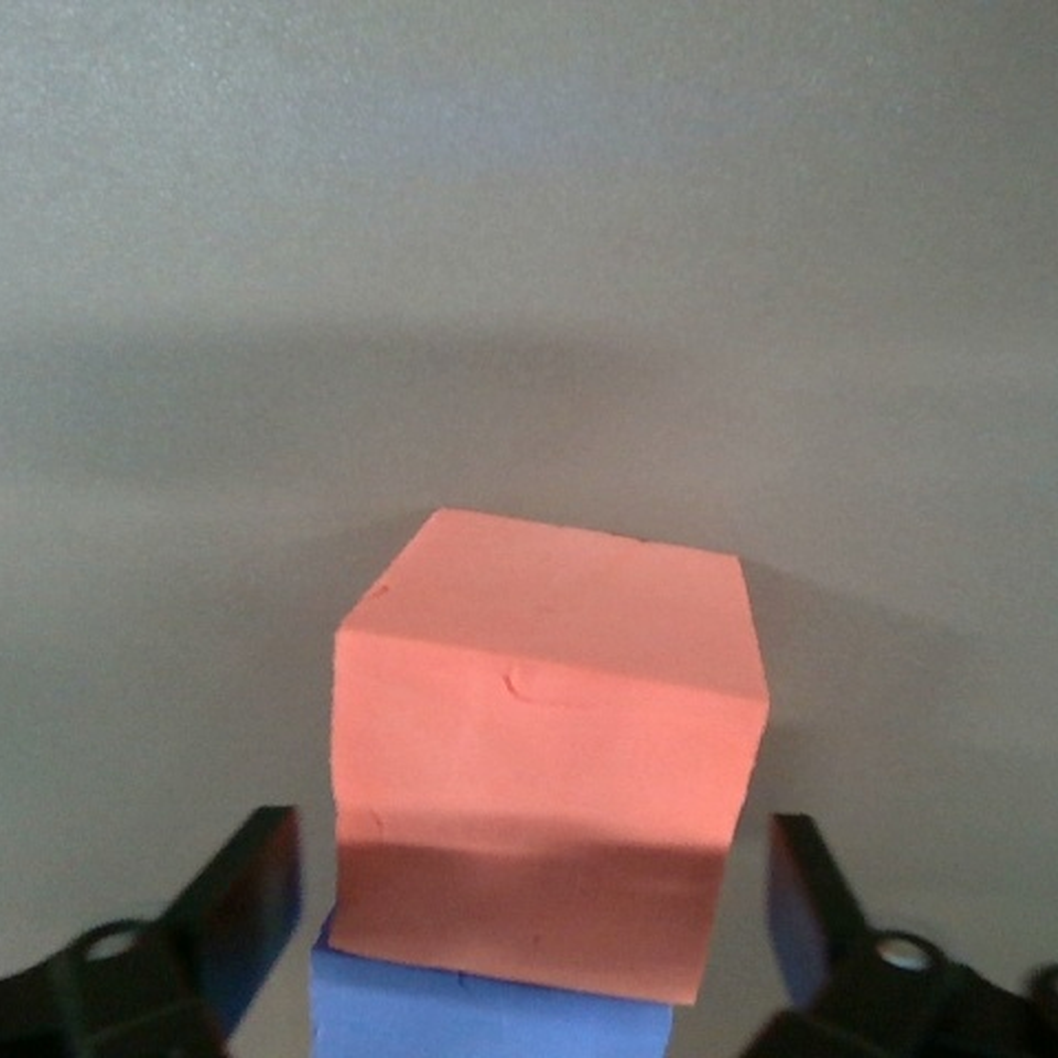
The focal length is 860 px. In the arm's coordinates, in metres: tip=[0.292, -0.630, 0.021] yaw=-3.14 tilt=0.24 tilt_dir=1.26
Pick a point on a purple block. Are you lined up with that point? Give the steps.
Purple block: pixel (474, 1019)
Spot straight below the gripper: (535, 861)
Offset right in the image ~ -0.006 m
Offset up in the image ~ -0.006 m
Image right, in the arm's axes = (cos(yaw), sin(yaw)) = (cos(-3.14), sin(-3.14)) = (-1.000, -0.002)
Image up, in the arm's axes = (-sin(yaw), cos(yaw)) = (0.002, -1.000)
Move = offset right * image right + offset up * image up = -0.006 * (-1.000, -0.002) + (-0.006) * (0.002, -1.000) = (0.006, 0.006) m
Target = tip + move = (0.292, -0.630) + (0.006, 0.006) = (0.298, -0.624) m
Distance to move = sqrt(0.006**2 + 0.006**2) = 0.008 m
Lined up (within 0.02 m)? 0.008 < 0.02, so yes
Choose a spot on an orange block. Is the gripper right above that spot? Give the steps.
Orange block: pixel (538, 752)
Spot straight below the gripper: (535, 861)
Offset right in the image ~ 0.006 m
Offset up in the image ~ 0.044 m
Image right, in the arm's axes = (cos(yaw), sin(yaw)) = (cos(-3.14), sin(-3.14)) = (-1.000, -0.002)
Image up, in the arm's axes = (-sin(yaw), cos(yaw)) = (0.002, -1.000)
Move = offset right * image right + offset up * image up = 0.006 * (-1.000, -0.002) + 0.044 * (0.002, -1.000) = (-0.006, -0.044) m
Target = tip + move = (0.292, -0.630) + (-0.006, -0.044) = (0.286, -0.674) m
Distance to move = sqrt((-0.006)**2 + (-0.044)**2) = 0.044 m
Lined up (within 0.02 m)? 0.044 >= 0.02, so no
